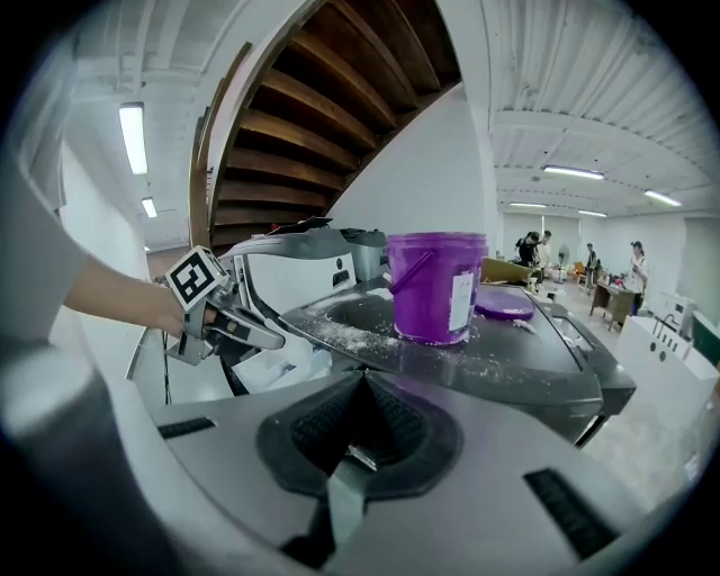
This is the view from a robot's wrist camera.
Checking: how far is the white label near (460, 303) from my camera right now?
A: 0.3 ft
B: 0.7 ft
B
How long would a straight line from the white label near (460, 303) to pixel (334, 207) be?
A: 13.7 ft
B: 6.4 ft
C: 29.3 ft
B
Find the distance between pixel (405, 143) and the camera.
A: 2.0 ft
B: 18.5 ft
C: 8.8 ft
D: 4.2 ft
D
So how far away from us is pixel (395, 263) in this picture?
A: 0.6 ft
B: 1.2 ft
C: 1.7 ft
D: 0.8 ft
D
From the camera, how far is pixel (281, 194)?
A: 9.8 ft
B: 4.5 ft
B
Work out how far pixel (458, 192) is from the camera's viewpoint.
A: 0.9 ft
B: 0.4 ft
C: 4.0 ft
D: 1.9 ft
C
Please tell me the depth of pixel (330, 189) as seen from the camera.
A: 9.6 ft
B: 1.8 ft
C: 5.5 ft
D: 3.2 ft
C
